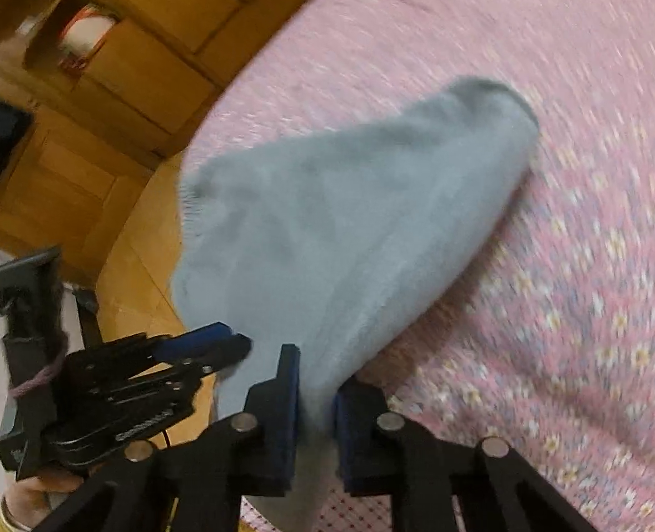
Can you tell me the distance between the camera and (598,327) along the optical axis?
0.371 ft

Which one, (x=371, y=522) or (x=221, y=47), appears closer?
(x=371, y=522)

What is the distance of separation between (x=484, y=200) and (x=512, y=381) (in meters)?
0.081

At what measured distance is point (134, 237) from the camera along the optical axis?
1603 mm

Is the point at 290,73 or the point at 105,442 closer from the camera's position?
the point at 105,442

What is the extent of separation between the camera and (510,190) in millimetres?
142

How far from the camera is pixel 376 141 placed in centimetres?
20.6

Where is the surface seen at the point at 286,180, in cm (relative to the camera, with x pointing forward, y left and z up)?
(24.4, 3.0, 6.2)

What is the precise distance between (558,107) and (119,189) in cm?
208.5

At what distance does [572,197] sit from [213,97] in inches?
69.20

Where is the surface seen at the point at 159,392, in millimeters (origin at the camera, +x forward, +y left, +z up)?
(152, 86, -66)

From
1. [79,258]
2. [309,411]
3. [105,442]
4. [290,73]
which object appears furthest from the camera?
[79,258]

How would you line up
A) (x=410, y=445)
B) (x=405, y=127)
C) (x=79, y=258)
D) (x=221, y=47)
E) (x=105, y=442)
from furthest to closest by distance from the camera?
1. (x=79, y=258)
2. (x=221, y=47)
3. (x=405, y=127)
4. (x=105, y=442)
5. (x=410, y=445)

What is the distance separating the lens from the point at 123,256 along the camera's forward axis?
5.260 feet

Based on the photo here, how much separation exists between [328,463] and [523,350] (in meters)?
0.097

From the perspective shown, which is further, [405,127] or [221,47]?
[221,47]

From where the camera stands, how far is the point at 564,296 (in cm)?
12.7

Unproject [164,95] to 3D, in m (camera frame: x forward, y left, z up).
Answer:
(1.379, 0.783, 0.835)

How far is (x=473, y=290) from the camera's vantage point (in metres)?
0.155

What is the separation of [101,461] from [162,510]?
9.9 cm

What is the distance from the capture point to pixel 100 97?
125.6 centimetres

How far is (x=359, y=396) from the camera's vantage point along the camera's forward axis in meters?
0.094

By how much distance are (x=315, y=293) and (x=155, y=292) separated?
124.1cm
